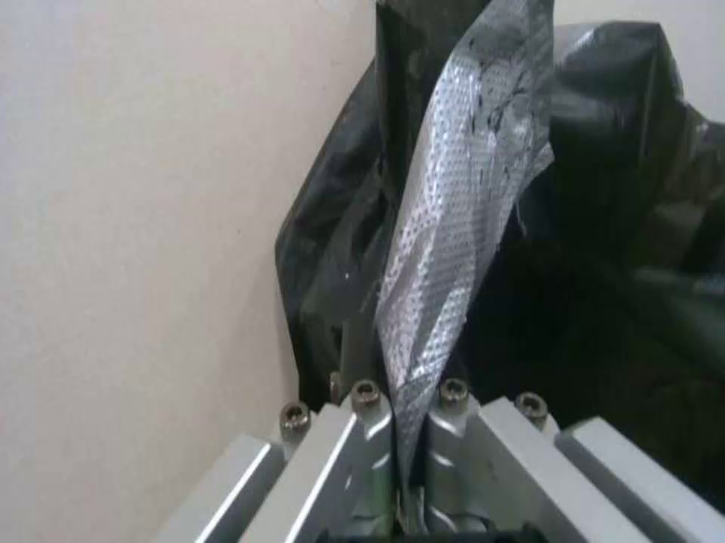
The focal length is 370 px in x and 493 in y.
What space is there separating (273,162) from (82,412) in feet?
0.512

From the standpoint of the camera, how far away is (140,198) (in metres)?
0.194

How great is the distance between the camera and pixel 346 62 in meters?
0.215

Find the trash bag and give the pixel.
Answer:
(581, 302)

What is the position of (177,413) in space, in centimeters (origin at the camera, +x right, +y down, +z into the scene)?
(-11.8, 6.6, 23.0)

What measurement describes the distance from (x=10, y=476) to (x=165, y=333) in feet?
0.337

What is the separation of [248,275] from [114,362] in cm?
8.4

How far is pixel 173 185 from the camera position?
0.646ft

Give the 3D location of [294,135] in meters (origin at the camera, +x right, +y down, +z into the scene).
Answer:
(-0.040, -0.061, 0.212)

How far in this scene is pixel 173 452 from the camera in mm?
236

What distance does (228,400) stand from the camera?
0.242 m

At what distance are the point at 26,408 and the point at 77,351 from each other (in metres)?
0.036

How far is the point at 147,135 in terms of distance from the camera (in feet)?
0.628

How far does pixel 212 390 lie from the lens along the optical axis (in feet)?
0.773

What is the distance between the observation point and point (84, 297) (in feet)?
0.641
